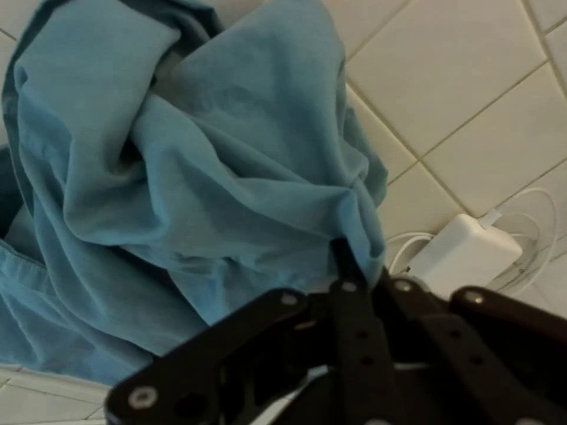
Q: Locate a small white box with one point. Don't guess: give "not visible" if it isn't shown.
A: (466, 254)
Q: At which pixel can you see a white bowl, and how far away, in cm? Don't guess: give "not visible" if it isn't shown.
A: not visible
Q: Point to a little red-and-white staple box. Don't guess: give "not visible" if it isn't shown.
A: not visible
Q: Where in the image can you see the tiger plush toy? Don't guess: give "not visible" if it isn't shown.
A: not visible
